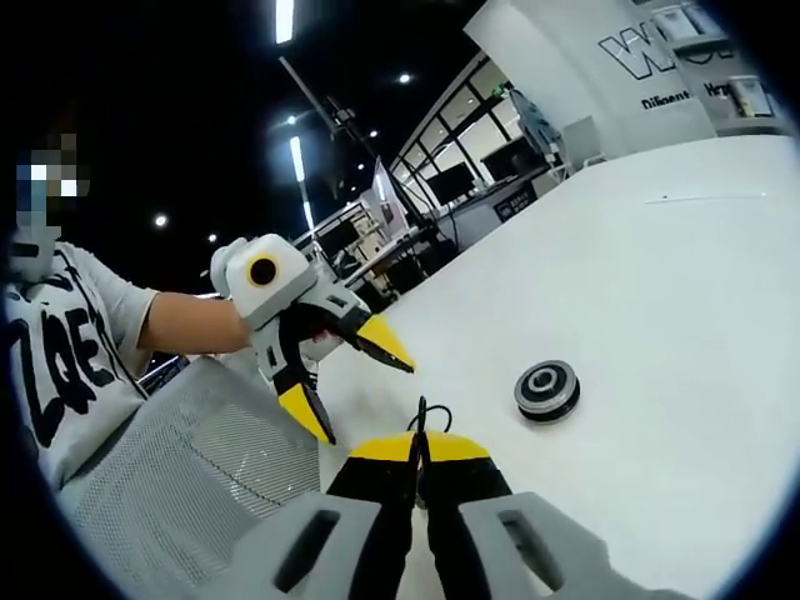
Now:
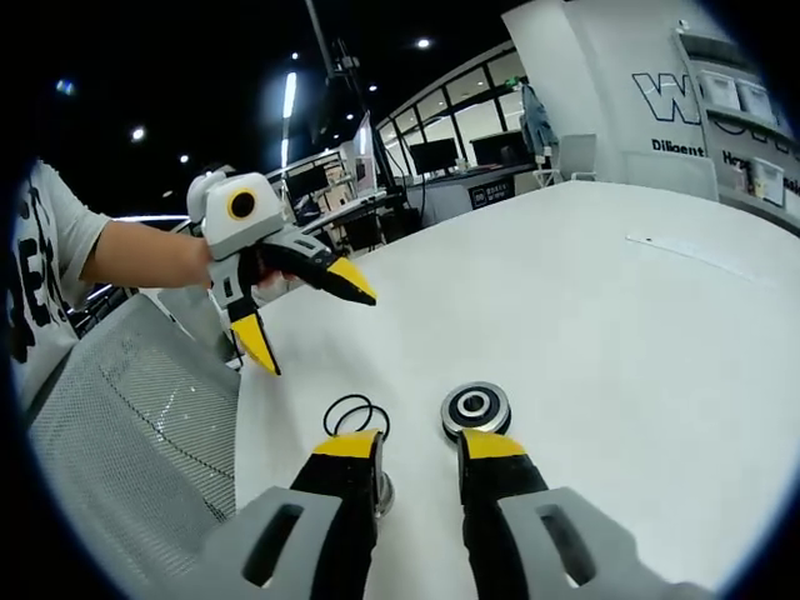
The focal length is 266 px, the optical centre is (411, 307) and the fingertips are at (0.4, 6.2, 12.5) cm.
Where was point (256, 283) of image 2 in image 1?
[312, 336]
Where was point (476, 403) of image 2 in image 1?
[545, 378]
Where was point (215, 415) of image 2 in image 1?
[297, 465]
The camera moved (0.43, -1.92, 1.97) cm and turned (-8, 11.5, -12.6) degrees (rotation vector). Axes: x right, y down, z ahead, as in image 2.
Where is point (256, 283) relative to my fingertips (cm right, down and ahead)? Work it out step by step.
Match in image 1: (312, 336)
Lens distortion: too large to triangulate
Depth by eye ~ 24.8 cm
Right of the camera ~ -16.5 cm
Down from the camera ~ -2.7 cm
From the fingertips = (right, down, depth) - fingertips = (-16.5, -2.7, 24.8) - (0.4, 6.2, 12.5) = (-16.9, -8.9, 12.3) cm
Between the fingers? no
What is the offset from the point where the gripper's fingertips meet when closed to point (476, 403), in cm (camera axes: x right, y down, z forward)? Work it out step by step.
Match in image 1: (545, 378)
Lens distortion: too large to triangulate
Depth by eye ~ 14.9 cm
Right of the camera ~ 3.9 cm
Down from the camera ~ 5.7 cm
From the fingertips = (right, down, depth) - fingertips = (3.9, 5.7, 14.9) - (0.4, 6.2, 12.5) = (3.5, -0.5, 2.4) cm
Between the fingers? no
